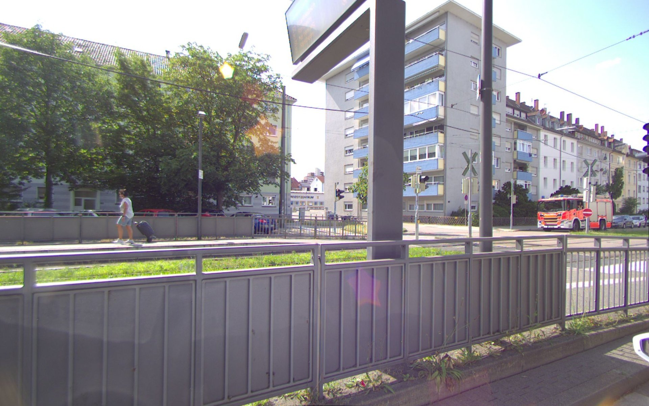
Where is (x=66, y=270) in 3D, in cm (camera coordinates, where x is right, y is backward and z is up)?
(-570, -727, -137)

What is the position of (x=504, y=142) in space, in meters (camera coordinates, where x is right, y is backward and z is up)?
(24.44, -45.88, 8.32)

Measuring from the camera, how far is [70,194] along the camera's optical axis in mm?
31245

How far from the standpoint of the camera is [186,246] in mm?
10059

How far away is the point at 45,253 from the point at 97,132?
16.1 meters

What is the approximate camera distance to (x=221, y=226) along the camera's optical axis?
42.6 feet

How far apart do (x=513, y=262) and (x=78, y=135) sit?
22.4 metres

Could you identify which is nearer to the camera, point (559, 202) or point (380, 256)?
point (380, 256)

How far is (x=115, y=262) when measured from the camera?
8244 mm

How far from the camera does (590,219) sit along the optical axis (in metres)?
29.2

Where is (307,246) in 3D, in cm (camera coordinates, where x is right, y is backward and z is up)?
(-71, -1199, -141)

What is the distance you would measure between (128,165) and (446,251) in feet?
60.4

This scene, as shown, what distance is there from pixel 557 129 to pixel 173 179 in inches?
2325

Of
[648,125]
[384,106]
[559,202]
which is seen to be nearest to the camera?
[384,106]

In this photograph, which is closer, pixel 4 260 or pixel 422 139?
pixel 4 260

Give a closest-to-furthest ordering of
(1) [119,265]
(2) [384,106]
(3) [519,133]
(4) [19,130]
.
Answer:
(2) [384,106] < (1) [119,265] < (4) [19,130] < (3) [519,133]

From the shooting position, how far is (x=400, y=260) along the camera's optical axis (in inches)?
367

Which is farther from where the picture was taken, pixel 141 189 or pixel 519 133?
pixel 519 133

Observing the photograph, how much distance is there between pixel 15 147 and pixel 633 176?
353ft

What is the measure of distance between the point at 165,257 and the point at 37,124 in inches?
660

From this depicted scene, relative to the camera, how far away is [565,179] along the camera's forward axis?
185ft

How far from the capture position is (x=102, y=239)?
1118cm

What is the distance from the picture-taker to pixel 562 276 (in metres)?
6.59
